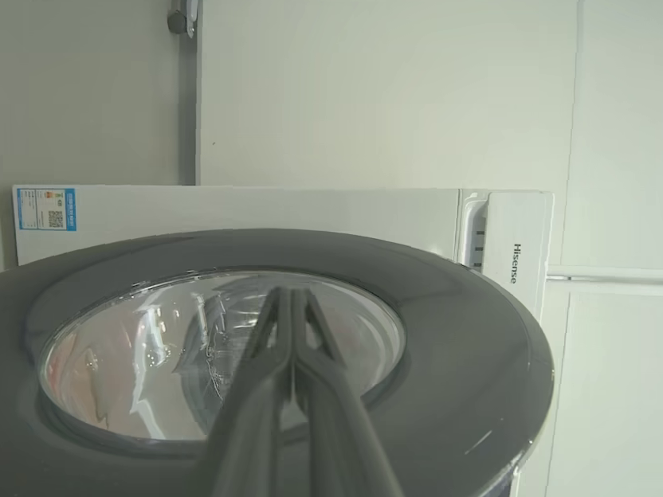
Quick sanity check: pixel <104, 40> more than 0.5m out from the camera? Reply YES or NO.
YES
Estimate the real-world distance between pixel <594, 17> and the blue sticker at <46, 207>.
1.23m
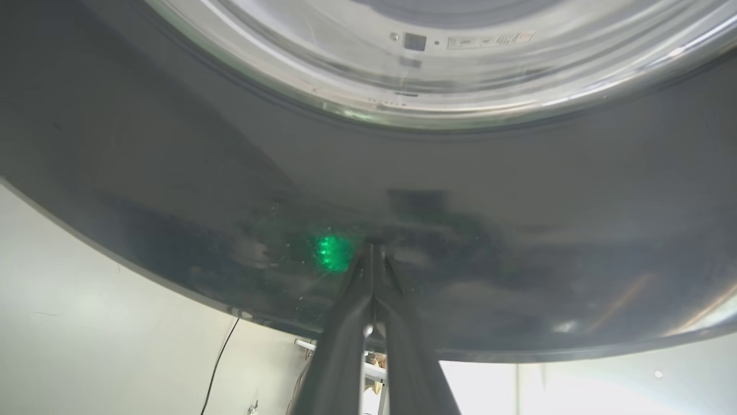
Quick sanity check: pixel <101, 306> more than 0.3m out from the camera? Reply YES or NO.
YES
Estimate the real-world distance between pixel <113, 329> and pixel <106, 352>.
0.05m
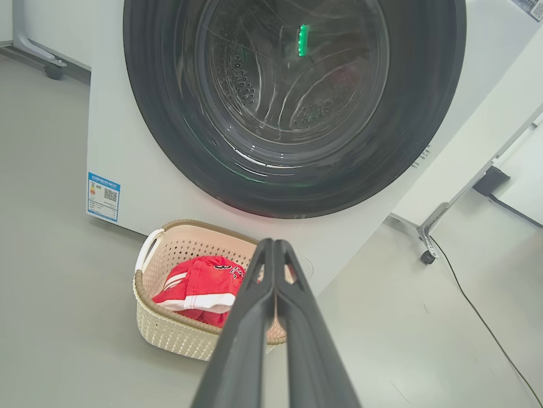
Quick sanity check: the steel drum at <292, 85> more than 0.22m out from the camera? Reply YES or NO.
YES
Estimate the real-world distance between the green light at <302, 39> and the steel drum at <292, 85>.
0.07m
